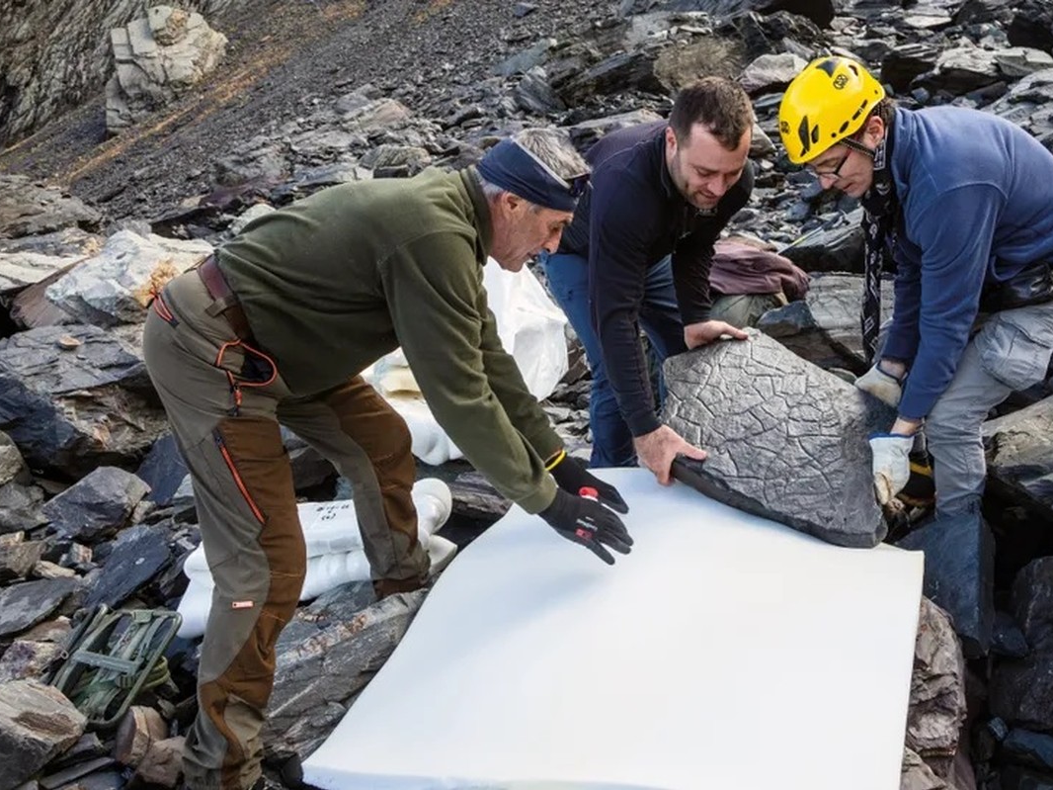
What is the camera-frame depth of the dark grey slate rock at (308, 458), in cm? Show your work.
Opposite edges: (285, 427), (301, 492)
Physical span across the line of sight ≈ 31.3 cm
Span in the image = √((301 − 285)² + (492 − 427)²) = 67 px
Focal length ≈ 1020 px
Depth = focal length × physical span / span in the image = 1020 × 31.3 / 67 = 476.5 cm
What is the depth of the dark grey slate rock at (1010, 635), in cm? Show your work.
Opposite edges: (1003, 611), (1003, 657)
Physical span across the line of sight ≈ 15.7 cm
Span in the image = 657 − 611 = 46 px
Depth = focal length × physical span / span in the image = 1020 × 15.7 / 46 = 348.1 cm
